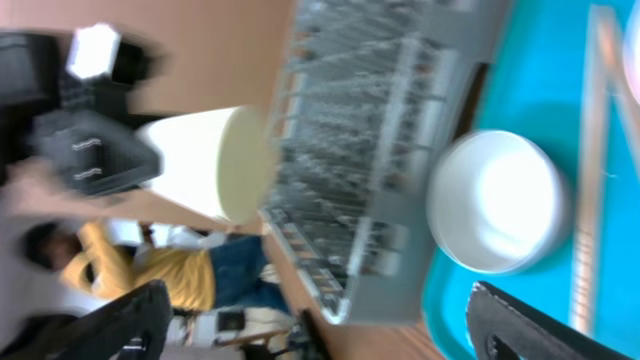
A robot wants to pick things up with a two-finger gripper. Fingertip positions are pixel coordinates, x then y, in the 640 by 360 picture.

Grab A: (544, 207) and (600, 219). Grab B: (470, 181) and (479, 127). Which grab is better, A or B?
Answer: A

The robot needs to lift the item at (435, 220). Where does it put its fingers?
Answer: [[503, 287], [510, 250]]

